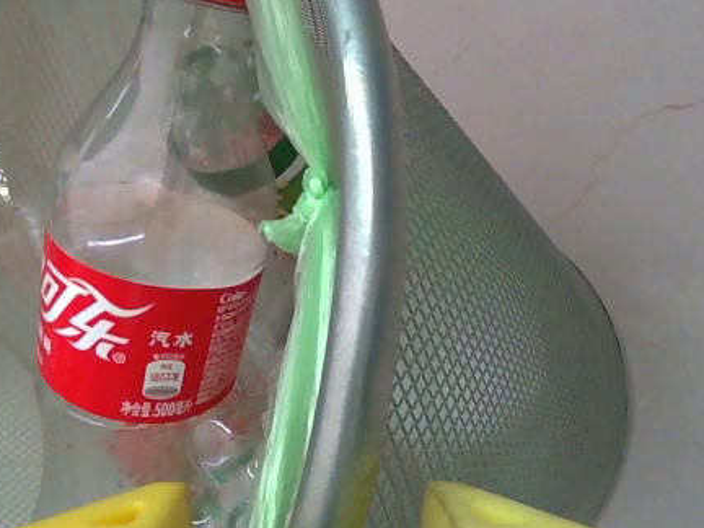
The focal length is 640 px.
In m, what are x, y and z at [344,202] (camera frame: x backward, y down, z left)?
(-0.085, -0.008, 0.001)

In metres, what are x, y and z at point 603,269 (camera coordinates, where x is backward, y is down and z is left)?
(-0.339, 0.003, -0.128)

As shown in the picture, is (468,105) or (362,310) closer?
(362,310)

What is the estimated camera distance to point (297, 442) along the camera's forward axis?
3.41 inches

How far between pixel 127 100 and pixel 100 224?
3.2cm

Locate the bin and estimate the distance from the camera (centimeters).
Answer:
(364,170), 8.4 centimeters

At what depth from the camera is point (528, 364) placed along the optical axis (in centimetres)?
17.9

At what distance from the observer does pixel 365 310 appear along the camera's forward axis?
8.0cm

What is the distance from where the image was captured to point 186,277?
15.9 centimetres

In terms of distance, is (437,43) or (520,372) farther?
(437,43)

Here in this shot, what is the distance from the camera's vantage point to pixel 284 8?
0.370 feet

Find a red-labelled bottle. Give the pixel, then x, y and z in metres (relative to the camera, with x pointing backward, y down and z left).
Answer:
[147,320], at (-0.158, 0.014, 0.052)

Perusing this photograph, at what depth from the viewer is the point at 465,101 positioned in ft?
1.340

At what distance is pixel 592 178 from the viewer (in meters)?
0.354

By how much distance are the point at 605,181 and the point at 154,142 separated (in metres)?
0.265

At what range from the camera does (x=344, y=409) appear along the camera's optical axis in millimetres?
78

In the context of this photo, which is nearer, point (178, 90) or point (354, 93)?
point (354, 93)

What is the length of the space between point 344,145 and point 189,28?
82 millimetres
